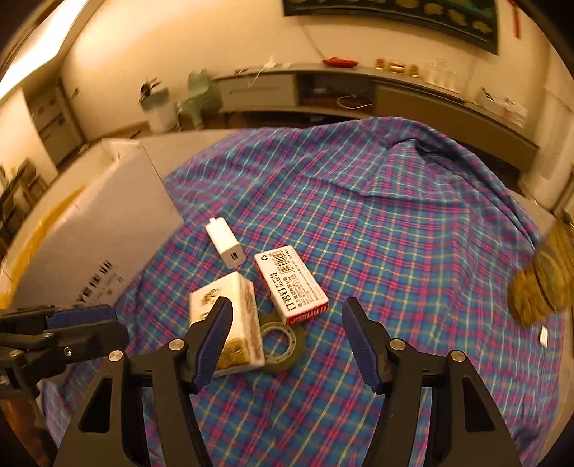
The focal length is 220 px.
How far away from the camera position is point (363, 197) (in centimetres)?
25.1

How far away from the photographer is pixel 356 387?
0.131 m

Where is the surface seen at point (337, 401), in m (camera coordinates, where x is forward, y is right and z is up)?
(0.128, 0.036, -0.114)

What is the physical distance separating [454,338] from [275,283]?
16.6 cm

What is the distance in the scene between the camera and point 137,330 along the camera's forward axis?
0.175m

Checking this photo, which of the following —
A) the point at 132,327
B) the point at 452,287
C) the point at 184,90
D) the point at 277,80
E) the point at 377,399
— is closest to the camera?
the point at 377,399

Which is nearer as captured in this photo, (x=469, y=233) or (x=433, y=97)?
(x=469, y=233)

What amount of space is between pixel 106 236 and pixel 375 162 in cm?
35.6

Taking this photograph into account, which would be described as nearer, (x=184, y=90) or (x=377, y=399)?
(x=377, y=399)

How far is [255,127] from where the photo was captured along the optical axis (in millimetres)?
1488

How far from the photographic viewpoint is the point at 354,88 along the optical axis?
3.951 ft

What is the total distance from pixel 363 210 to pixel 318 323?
138 millimetres

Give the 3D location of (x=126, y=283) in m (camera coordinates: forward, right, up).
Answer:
(0.199, -0.182, -0.045)

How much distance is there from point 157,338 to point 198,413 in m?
0.082

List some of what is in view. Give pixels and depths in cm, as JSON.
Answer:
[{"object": "tape", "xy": [283, 341], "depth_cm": 16.0}]

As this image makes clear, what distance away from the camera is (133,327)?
171 millimetres

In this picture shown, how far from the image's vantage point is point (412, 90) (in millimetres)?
830

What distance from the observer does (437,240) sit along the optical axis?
7.34 inches
